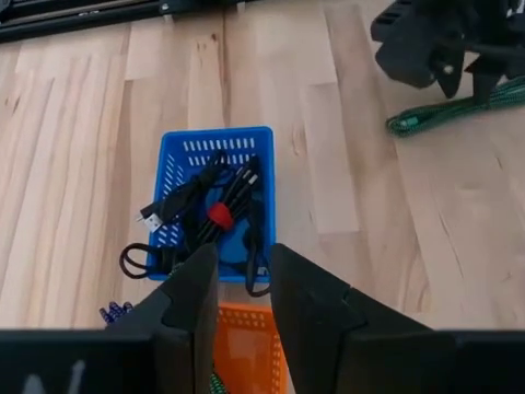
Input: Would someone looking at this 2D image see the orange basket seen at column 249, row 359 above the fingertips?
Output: no
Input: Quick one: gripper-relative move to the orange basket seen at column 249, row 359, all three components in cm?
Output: right: 2.3 centimetres, down: 18.6 centimetres, forward: 15.2 centimetres
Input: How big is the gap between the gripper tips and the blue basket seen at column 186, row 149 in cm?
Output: 28.5 centimetres
